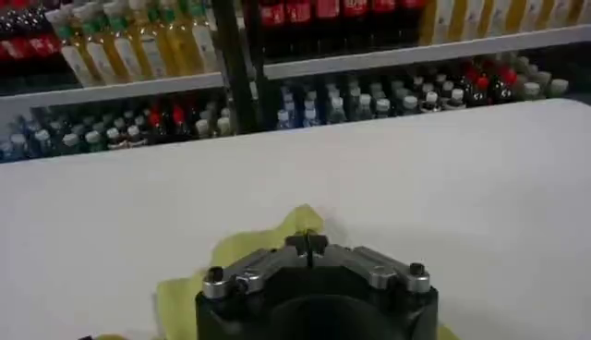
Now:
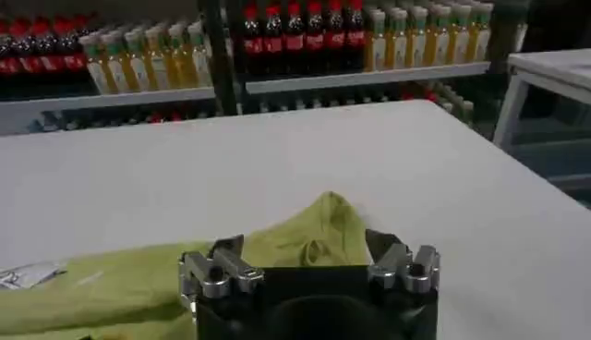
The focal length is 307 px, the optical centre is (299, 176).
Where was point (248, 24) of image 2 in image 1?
out of view
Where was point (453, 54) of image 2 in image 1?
[550, 15]
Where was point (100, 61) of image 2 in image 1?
[76, 43]
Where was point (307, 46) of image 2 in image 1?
[345, 12]
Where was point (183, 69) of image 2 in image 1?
[182, 50]
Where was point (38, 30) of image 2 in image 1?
out of view
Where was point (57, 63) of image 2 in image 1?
[23, 49]
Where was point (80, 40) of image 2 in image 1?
[48, 16]
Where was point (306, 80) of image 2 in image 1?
[342, 60]
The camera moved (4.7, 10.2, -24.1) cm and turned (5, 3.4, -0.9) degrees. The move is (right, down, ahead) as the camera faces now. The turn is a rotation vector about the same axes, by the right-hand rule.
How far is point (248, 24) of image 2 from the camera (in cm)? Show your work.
Same point in image 1: out of view, so can't triangulate
Depth ≈ 101.3 cm
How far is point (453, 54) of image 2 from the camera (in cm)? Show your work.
Same point in image 1: (550, 15)
Lens distortion: small
Corrected for the turn = (550, 15) rotated by (-5, -3.4, 0.9) degrees = (514, 57)
Parallax in x = 514 - 453 = 61 px
Pixels from centre = 514 - 299 = 215 px
Depth = (focal length * move right - pixels from centre * move ahead) / parallax = (307 * 4.7 - 215 * (-24.1)) / 61 = (1442.9 - (-5181.5)) / 61 = 6624.4 / 61 = 108.6 cm
